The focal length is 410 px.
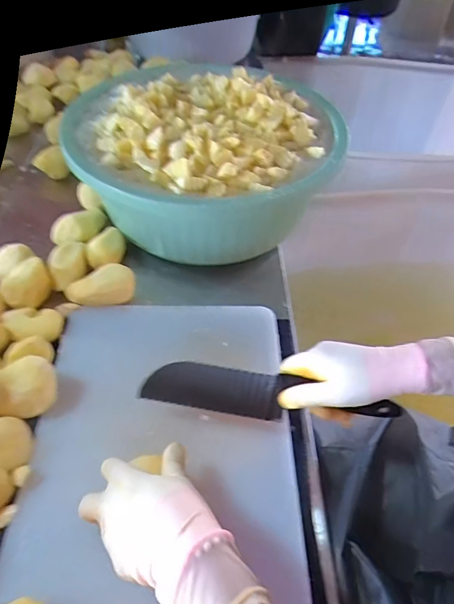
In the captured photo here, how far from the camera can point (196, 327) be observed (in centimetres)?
53.0

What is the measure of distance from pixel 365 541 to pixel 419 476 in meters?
0.091

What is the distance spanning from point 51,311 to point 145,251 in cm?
16.1

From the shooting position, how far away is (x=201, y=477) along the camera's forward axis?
0.430 m

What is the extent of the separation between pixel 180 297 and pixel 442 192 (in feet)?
2.522

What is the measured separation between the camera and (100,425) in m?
0.452

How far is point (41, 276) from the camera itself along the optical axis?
550mm

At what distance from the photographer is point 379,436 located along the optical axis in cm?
45.7

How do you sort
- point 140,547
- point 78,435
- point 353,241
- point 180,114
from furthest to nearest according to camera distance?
point 353,241 > point 180,114 > point 78,435 > point 140,547

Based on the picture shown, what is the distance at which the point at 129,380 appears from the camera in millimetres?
474

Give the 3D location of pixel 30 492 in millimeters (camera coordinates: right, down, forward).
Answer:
(-191, 185, 401)

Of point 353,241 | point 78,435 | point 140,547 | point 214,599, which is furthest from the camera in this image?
point 353,241

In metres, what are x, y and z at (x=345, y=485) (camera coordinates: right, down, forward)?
(0.124, 0.192, 0.431)

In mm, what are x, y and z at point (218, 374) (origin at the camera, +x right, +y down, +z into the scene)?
(-8, 74, 422)

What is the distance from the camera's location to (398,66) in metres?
1.512

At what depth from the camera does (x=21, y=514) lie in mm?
391

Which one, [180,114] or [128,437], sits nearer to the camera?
[128,437]

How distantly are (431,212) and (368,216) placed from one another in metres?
0.159

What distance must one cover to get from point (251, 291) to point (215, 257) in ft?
0.253

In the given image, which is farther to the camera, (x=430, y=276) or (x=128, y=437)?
(x=430, y=276)

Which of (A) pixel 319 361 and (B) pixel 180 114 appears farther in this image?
(B) pixel 180 114

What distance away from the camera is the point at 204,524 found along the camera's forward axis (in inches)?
11.80

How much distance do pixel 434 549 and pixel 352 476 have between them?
9.7 cm
